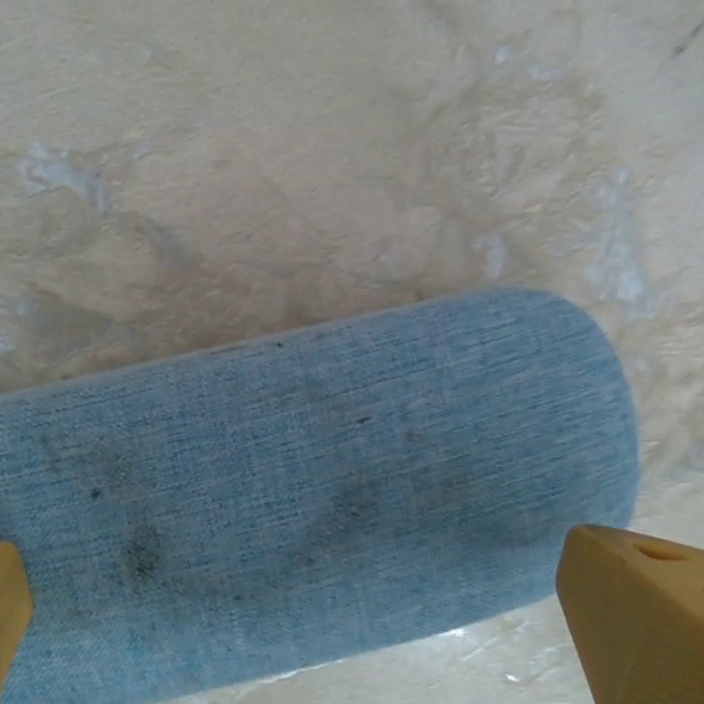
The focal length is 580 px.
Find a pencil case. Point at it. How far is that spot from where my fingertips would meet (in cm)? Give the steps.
Where the fingertips would meet: at (291, 565), depth ≈ 9.3 cm
Pencil case: at (257, 484), depth ≈ 9.8 cm
Forward = object depth - fingertip depth = 9.8 - 9.3 = 0.5 cm
Right of the fingertips ≈ -0.6 cm
Down from the fingertips ≈ -1.2 cm
Total distance = sqrt(forward^2 + right^2 + down^2) = sqrt(0.5^2 + (-0.6)^2 + (-1.2)^2) = 1.4 cm
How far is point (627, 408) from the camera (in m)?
0.103
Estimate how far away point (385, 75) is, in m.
0.116
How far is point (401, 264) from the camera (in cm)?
12.4
